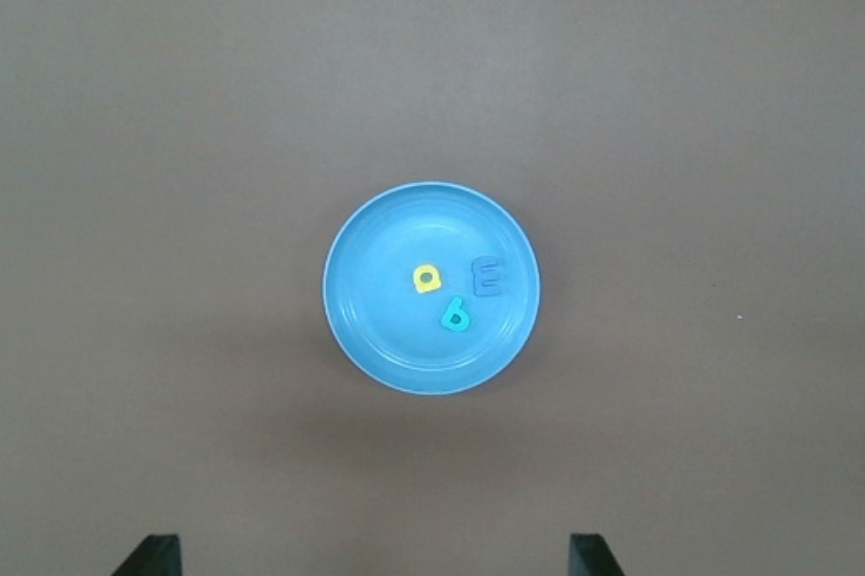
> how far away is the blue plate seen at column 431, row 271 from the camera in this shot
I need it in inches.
roughly 24.1 inches
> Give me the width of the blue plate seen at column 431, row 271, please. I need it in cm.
roughly 19.6 centimeters
